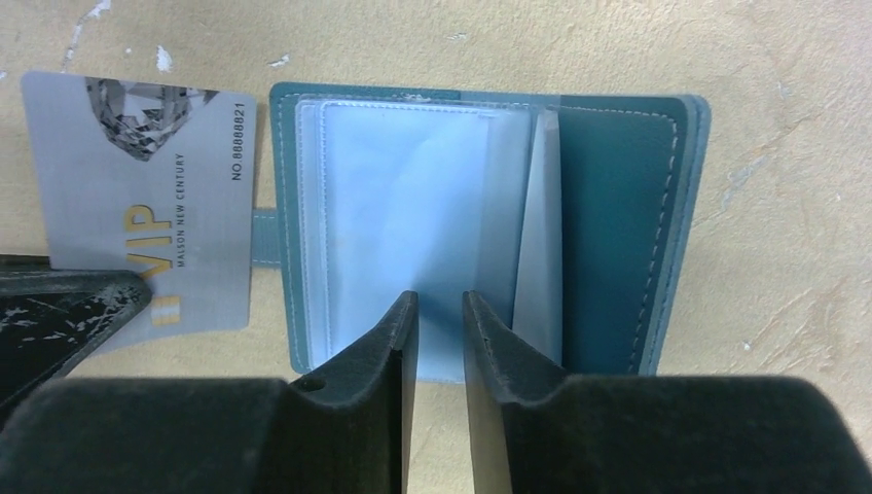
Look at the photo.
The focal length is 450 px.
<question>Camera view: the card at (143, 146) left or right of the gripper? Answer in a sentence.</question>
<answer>Aligning the TCP with the card at (143, 146) requires a shift to the left.</answer>
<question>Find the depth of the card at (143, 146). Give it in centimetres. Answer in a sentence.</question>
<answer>From the look of it, the card at (143, 146) is 12.3 cm from the camera.</answer>
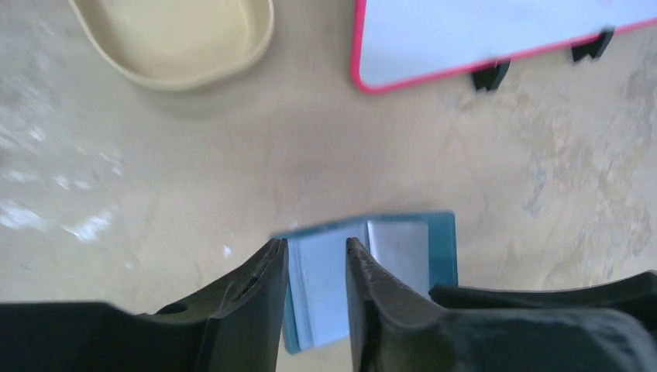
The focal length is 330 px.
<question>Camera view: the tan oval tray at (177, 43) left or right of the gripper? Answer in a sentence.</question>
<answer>Aligning the TCP with the tan oval tray at (177, 43) requires a shift to the left.</answer>
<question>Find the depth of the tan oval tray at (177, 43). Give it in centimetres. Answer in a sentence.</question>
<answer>From the look of it, the tan oval tray at (177, 43) is 22.0 cm from the camera.</answer>
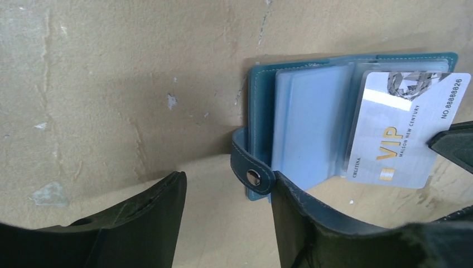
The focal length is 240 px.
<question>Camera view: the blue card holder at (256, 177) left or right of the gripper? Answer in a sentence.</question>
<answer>Aligning the TCP with the blue card holder at (256, 177) requires a shift to the right.</answer>
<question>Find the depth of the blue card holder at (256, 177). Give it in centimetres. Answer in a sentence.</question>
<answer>From the look of it, the blue card holder at (256, 177) is 13.1 cm from the camera.</answer>
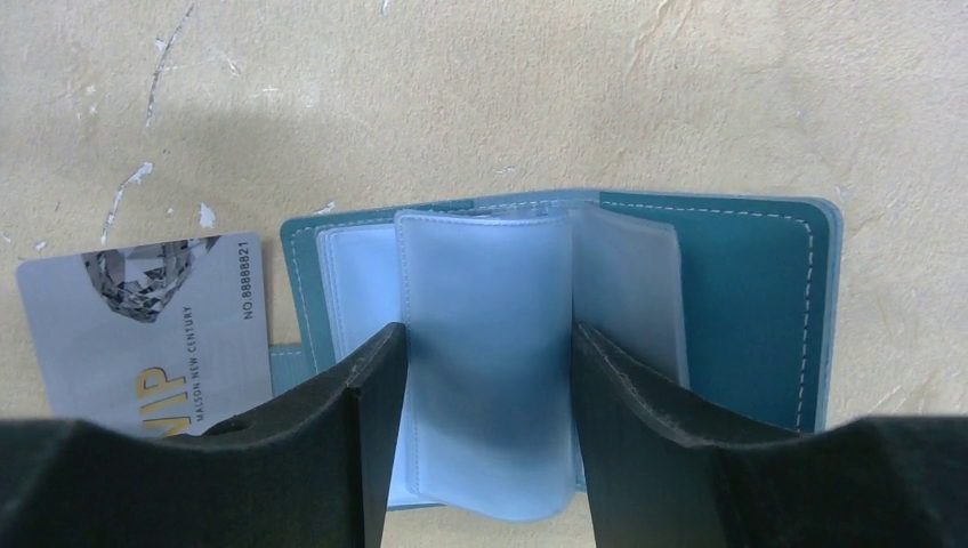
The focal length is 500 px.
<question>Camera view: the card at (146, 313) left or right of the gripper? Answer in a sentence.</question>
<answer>Aligning the TCP with the card at (146, 313) requires a shift to the left.</answer>
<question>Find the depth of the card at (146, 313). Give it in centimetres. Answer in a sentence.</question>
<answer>From the look of it, the card at (146, 313) is 12.4 cm from the camera.</answer>
